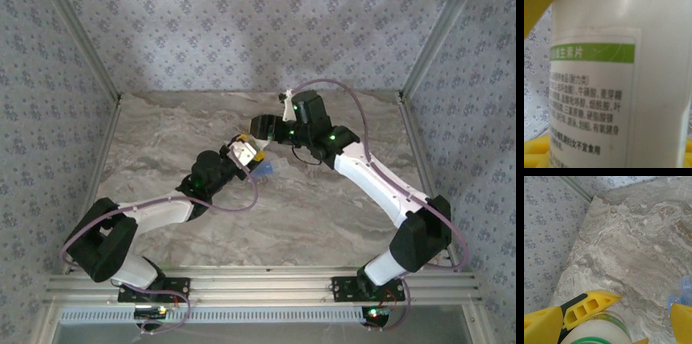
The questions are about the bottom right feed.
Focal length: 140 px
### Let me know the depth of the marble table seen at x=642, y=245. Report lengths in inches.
approximately 16.5 in

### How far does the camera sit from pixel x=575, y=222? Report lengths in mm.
approximately 747 mm

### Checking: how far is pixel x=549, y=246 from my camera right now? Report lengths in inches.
approximately 26.4 in

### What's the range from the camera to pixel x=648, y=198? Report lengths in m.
approximately 0.466 m

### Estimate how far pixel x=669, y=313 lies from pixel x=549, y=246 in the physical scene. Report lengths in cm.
approximately 58.9 cm

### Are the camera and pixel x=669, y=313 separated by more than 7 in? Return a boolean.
true

